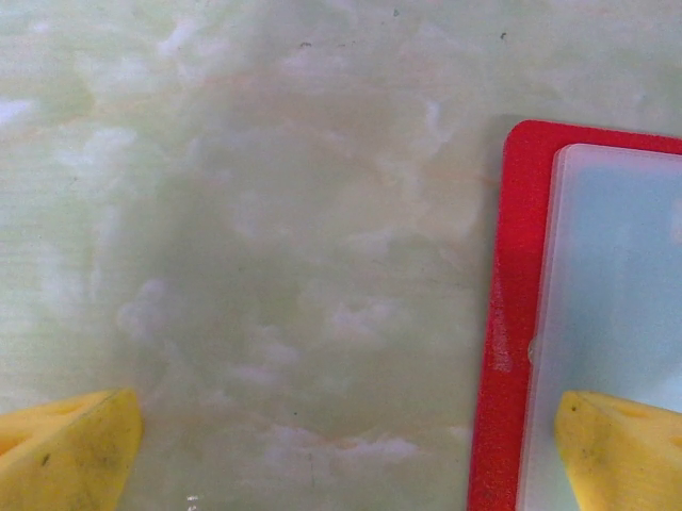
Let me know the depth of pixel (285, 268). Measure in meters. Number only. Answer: 0.100
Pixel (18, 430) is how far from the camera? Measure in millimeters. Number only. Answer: 72
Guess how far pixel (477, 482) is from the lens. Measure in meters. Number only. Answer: 0.097
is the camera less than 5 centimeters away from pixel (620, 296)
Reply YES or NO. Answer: NO
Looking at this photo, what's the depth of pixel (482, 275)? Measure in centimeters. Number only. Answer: 10.2
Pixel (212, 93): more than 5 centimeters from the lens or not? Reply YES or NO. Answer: YES
